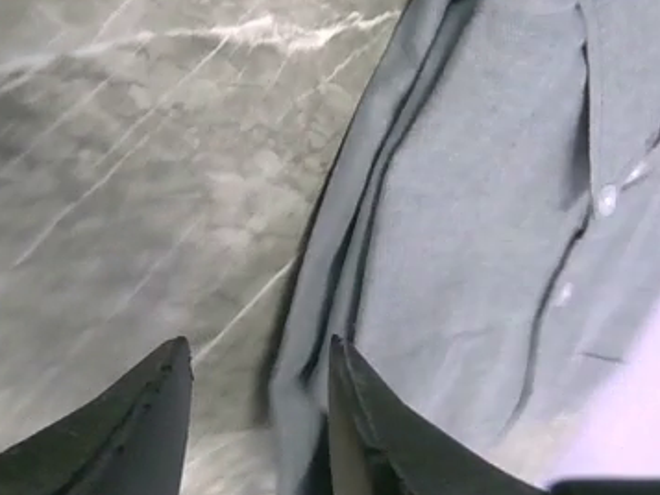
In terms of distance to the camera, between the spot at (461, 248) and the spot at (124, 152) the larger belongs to the spot at (461, 248).
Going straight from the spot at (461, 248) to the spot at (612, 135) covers seven centimetres.
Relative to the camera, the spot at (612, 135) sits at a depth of twenty-six centimetres.
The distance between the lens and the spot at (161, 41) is seventeen centimetres.
